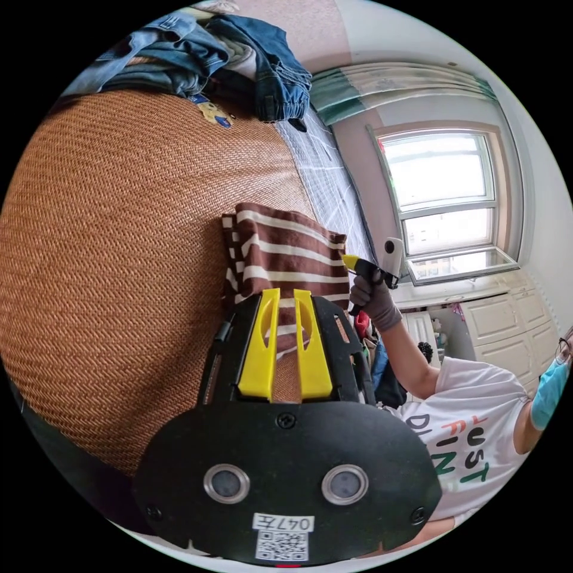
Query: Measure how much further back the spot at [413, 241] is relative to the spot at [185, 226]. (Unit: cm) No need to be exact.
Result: 226 cm farther.
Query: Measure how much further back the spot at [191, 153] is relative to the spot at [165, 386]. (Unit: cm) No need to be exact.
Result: 4 cm farther.
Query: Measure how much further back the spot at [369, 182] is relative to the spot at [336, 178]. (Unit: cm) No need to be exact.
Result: 77 cm farther.
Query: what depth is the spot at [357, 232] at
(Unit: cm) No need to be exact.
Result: I'd say 154 cm.
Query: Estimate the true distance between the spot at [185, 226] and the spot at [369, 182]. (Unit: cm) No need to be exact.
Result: Best guess: 253 cm.
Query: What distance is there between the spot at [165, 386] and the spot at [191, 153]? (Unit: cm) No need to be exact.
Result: Estimated: 29 cm.
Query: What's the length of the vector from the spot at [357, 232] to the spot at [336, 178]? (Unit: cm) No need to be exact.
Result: approx 61 cm
